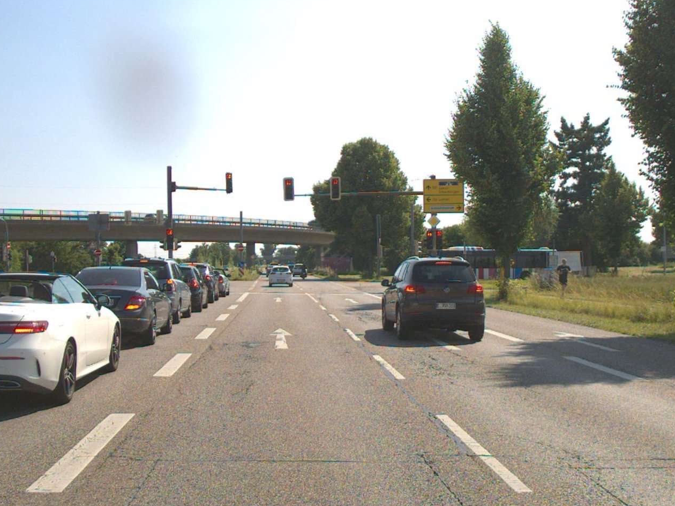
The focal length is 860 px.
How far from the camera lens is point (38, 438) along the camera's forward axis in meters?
7.45

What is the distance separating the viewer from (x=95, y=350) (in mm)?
10612

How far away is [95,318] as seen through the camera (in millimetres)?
10677

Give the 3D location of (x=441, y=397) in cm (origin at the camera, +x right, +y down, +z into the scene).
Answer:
(121, 160, 1011)

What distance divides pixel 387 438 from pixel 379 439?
0.29ft

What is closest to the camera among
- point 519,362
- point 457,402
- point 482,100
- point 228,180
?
point 457,402

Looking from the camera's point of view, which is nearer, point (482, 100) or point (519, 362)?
point (519, 362)

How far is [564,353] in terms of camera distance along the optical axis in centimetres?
1535

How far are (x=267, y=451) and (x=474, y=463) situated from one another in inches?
65.5

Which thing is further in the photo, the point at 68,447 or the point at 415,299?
the point at 415,299

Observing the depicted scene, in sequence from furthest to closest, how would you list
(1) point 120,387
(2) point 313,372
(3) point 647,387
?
(2) point 313,372
(3) point 647,387
(1) point 120,387

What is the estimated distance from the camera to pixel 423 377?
11.9 m

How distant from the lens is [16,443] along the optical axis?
720cm

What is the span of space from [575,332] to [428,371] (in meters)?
8.33

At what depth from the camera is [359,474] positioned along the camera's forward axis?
6325 mm

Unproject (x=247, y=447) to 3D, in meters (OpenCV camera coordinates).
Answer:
(-0.74, 1.53, 7.08)

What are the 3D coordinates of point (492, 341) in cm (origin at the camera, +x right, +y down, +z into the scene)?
(320, 174, 1798)

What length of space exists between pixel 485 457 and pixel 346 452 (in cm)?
112

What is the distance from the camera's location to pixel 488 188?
38.4 m

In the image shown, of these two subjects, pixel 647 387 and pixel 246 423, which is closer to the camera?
pixel 246 423

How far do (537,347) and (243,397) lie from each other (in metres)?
7.97

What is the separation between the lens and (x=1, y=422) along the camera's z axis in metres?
8.14

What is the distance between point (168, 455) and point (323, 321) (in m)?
16.5
